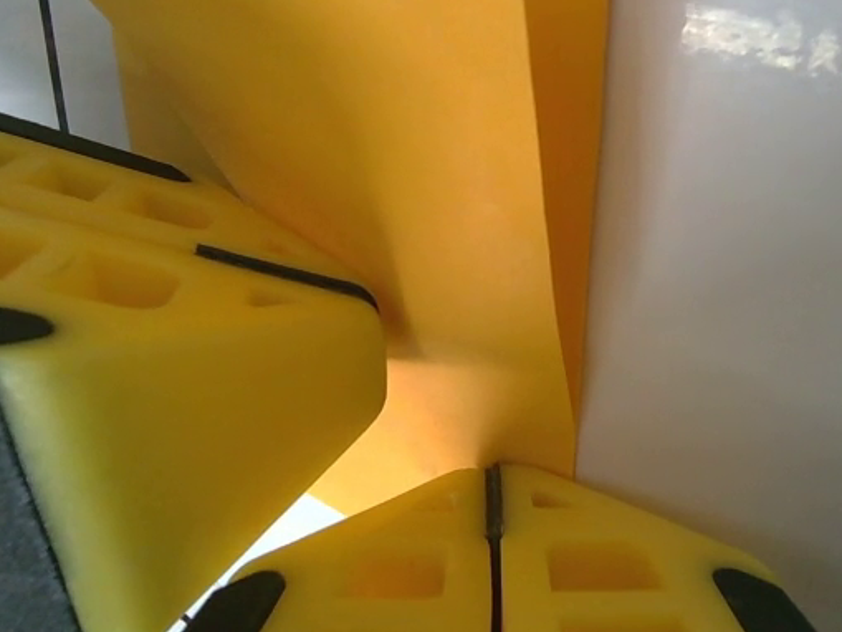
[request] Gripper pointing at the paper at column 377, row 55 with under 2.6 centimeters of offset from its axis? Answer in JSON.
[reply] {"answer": false}
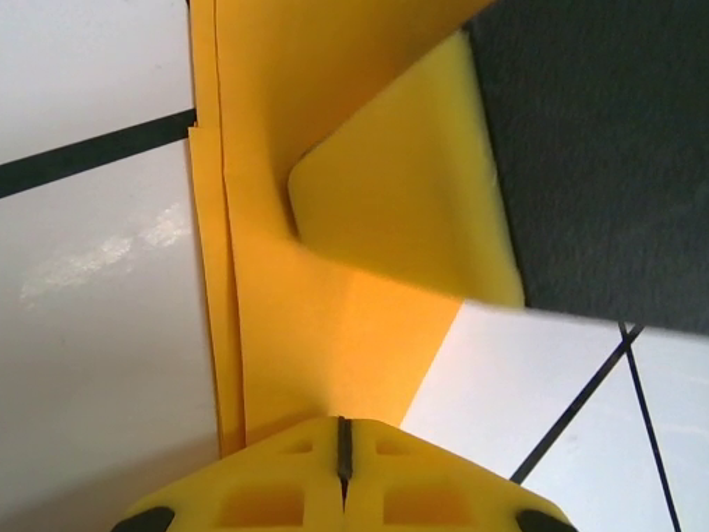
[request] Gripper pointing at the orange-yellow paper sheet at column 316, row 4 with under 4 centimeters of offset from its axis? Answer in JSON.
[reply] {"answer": false}
